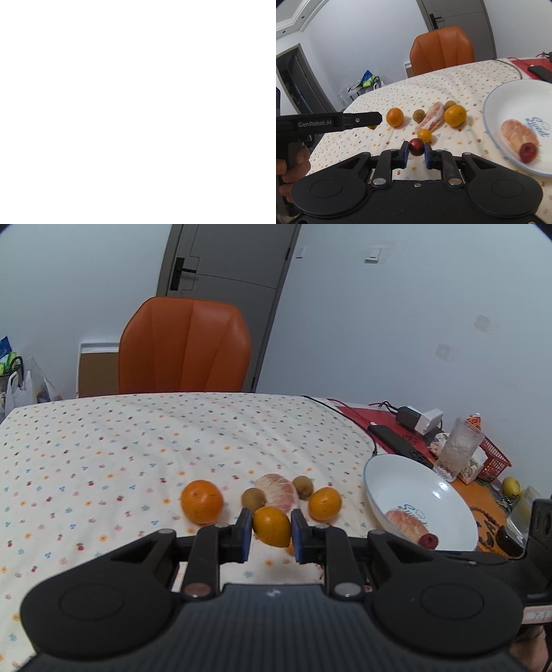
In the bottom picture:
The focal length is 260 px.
Input: Give me the depth of the point at 356,340.
[A] 110.8 centimeters
[B] 64.1 centimeters
[C] 191.5 centimeters
[D] 37.1 centimeters
Output: [A]
Input: Give me the depth of the cloth at 103,448.
[A] 8.3 centimeters
[B] 4.5 centimeters
[C] 15.5 centimeters
[D] 28.6 centimeters
Output: [D]
Input: Give me the depth of the red fruit at 429,540.
[A] 41.3 centimeters
[B] 24.5 centimeters
Output: [B]
Input: Give me the depth of the point at 326,280.
[A] 63.0 centimeters
[B] 123.4 centimeters
Output: [B]
Input: Give me the depth of the point at 255,250.
[A] 137.3 centimeters
[B] 69.6 centimeters
Output: [A]
Input: Give me the depth of the point at 107,508.
[A] 21.8 centimeters
[B] 12.6 centimeters
Output: [A]
